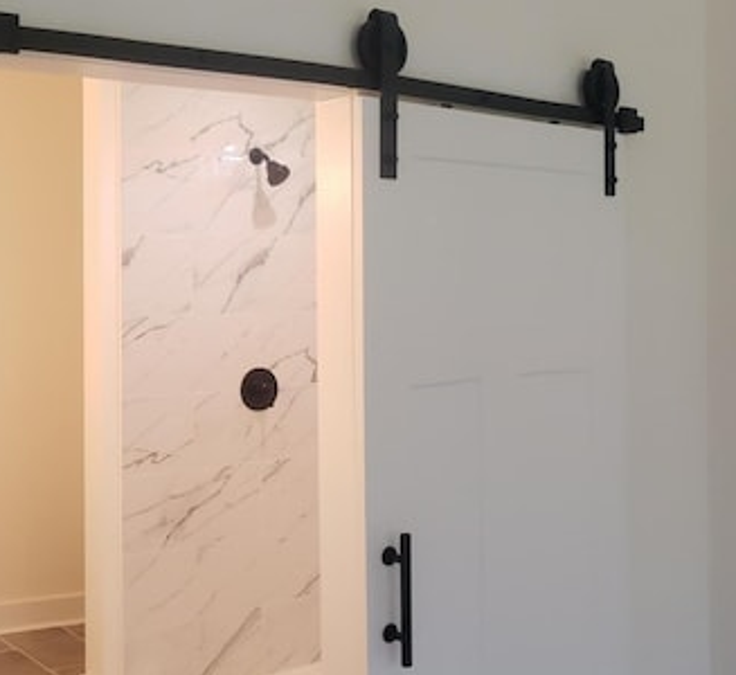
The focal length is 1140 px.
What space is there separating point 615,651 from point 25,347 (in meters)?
3.40

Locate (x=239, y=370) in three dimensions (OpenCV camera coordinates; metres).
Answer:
(-0.49, 0.13, 4.36)

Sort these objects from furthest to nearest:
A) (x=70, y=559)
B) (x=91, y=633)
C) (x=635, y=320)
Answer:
(x=70, y=559)
(x=91, y=633)
(x=635, y=320)

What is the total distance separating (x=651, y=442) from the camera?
11.3 feet

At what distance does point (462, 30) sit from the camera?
2862 millimetres

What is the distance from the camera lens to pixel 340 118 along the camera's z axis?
2.60 metres

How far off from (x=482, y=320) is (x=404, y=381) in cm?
31

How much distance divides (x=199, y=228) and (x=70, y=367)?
1647 millimetres

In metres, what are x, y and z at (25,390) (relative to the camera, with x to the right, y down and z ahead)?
(-1.65, 0.25, 5.45)

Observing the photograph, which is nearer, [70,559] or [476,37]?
[476,37]

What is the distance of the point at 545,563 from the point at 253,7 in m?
1.53

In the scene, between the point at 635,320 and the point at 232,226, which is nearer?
the point at 635,320

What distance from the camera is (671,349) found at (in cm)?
356

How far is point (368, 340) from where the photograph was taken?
2536 millimetres

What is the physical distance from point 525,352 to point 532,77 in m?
0.71

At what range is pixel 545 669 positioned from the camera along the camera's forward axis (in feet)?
9.60

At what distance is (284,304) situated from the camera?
14.4 feet

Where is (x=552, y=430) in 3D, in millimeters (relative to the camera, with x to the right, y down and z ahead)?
(477, 245, 2985)

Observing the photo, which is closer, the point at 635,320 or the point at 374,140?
the point at 374,140

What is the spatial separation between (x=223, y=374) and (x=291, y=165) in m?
0.82

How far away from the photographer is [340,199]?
8.50 ft

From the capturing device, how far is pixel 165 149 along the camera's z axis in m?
4.23

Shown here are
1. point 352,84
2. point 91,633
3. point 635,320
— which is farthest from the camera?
point 91,633
